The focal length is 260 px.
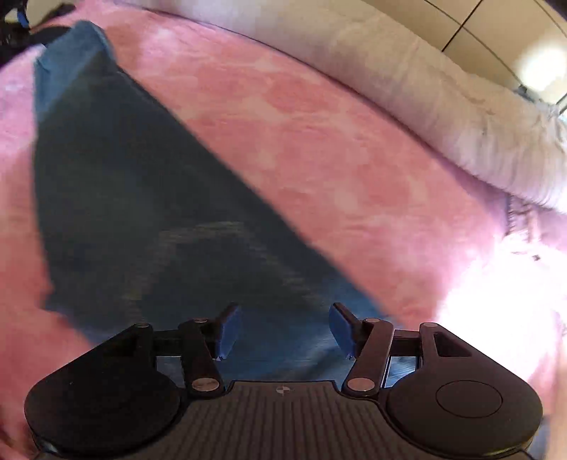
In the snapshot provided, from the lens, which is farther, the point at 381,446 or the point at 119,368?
the point at 119,368

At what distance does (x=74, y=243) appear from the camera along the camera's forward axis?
0.811 ft

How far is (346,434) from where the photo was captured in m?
0.04

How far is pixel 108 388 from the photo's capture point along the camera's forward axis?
0.05 meters

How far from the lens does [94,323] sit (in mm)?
224

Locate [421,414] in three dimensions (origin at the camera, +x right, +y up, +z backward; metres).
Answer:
(0.031, -0.037, -0.043)

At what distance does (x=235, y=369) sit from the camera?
25.1cm

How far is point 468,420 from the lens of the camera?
0.04 metres

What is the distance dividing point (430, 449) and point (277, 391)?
38mm

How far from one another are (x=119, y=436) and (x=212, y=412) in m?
0.02

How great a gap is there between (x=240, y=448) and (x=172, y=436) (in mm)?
14

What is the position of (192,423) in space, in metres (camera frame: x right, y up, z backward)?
(-0.017, -0.037, -0.044)

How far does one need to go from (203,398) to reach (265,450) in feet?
0.07

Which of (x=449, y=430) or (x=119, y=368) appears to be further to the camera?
(x=119, y=368)

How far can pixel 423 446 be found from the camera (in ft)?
0.11

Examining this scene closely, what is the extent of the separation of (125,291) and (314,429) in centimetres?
26.3

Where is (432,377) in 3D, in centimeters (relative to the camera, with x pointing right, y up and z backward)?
(4.0, -3.4, -5.4)

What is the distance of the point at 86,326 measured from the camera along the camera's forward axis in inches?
8.61

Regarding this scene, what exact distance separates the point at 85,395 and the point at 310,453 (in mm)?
53

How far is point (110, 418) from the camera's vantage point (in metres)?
0.04
